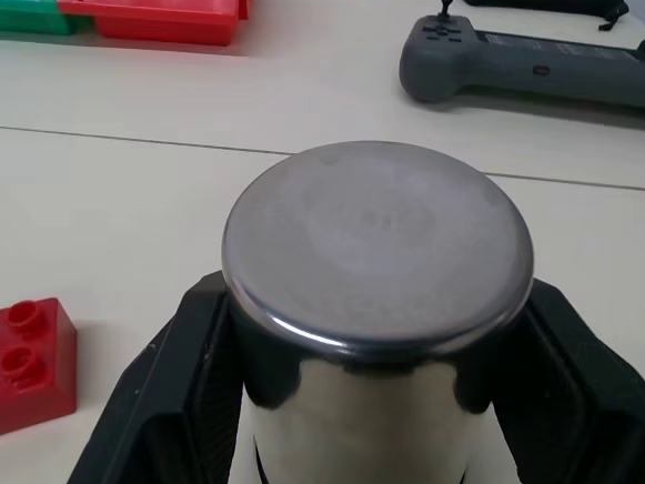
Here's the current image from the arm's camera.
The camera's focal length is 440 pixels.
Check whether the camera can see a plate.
no
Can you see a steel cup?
yes
